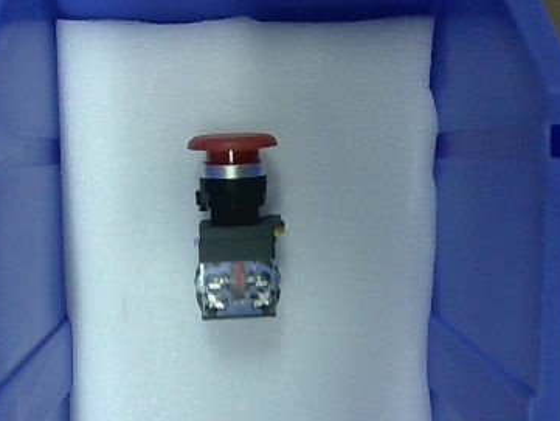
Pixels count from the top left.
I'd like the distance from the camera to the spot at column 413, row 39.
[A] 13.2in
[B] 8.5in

[A]

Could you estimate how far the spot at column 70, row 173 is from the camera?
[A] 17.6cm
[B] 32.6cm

[B]

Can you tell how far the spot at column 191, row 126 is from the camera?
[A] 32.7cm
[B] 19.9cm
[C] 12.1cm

[A]

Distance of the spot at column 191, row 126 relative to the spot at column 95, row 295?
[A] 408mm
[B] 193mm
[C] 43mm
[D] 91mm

[D]

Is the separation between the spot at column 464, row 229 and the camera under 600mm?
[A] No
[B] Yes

[B]

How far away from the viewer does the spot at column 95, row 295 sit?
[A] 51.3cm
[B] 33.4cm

[B]

